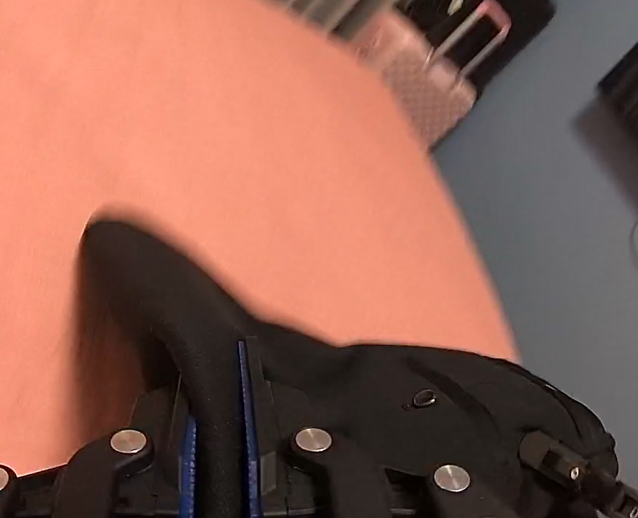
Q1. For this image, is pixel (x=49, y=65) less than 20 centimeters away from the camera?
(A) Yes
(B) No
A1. B

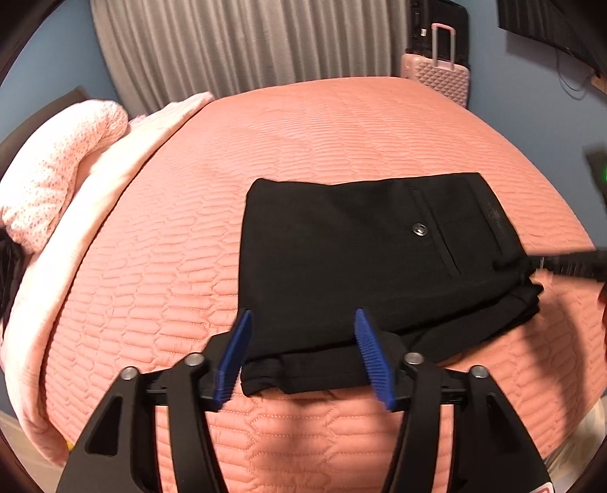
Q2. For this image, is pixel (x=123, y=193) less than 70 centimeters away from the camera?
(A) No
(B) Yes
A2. B

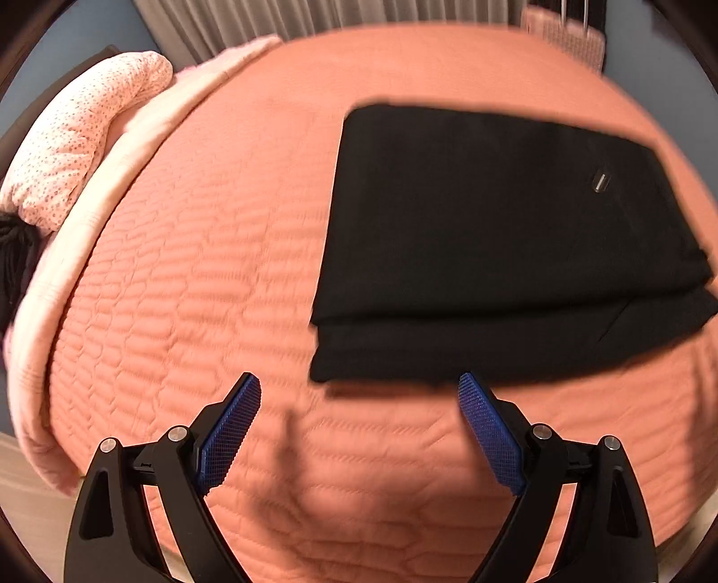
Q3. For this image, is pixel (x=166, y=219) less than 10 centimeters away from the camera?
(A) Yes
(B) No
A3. B

